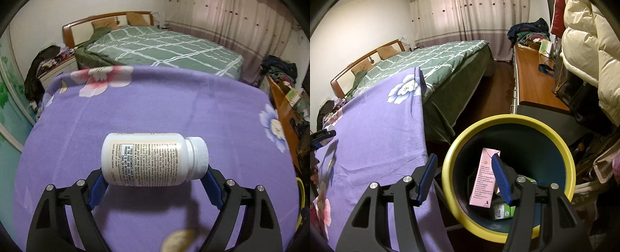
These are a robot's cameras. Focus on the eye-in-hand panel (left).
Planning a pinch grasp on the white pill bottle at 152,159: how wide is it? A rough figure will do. Just about 4 cm.
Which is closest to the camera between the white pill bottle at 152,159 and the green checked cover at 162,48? It looks like the white pill bottle is nearer.
